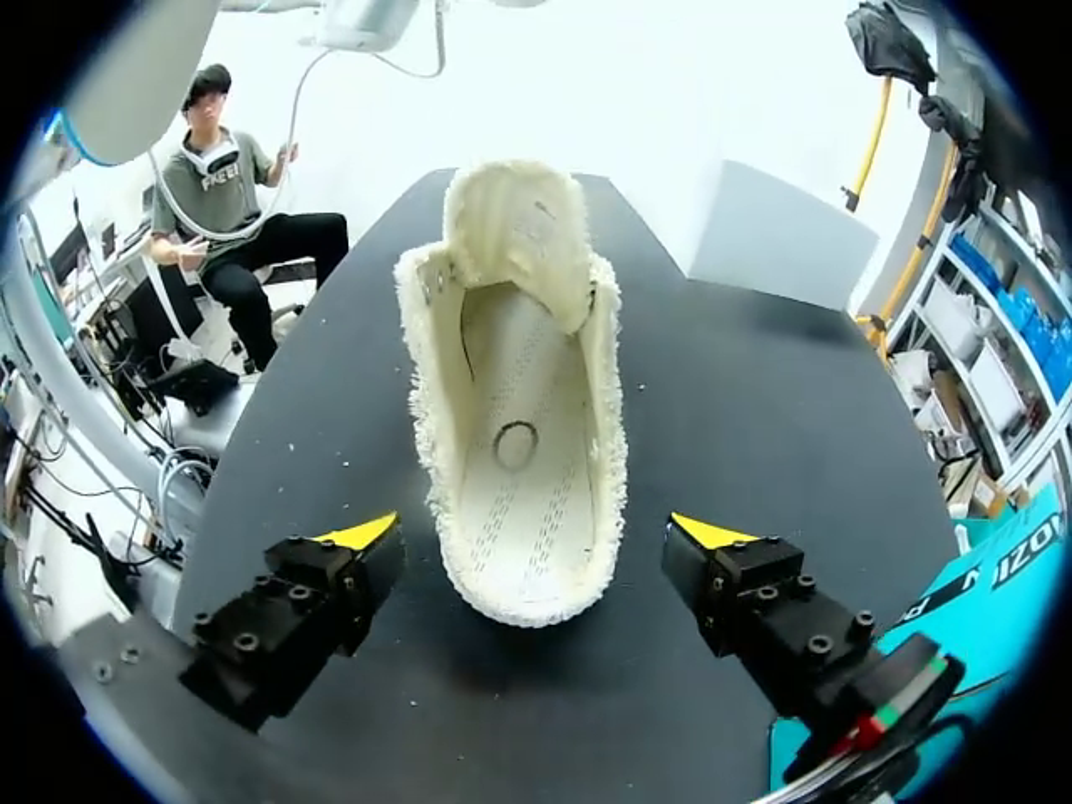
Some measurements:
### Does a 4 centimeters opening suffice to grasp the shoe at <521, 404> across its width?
Nope

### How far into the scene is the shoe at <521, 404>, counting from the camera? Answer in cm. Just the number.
19.9

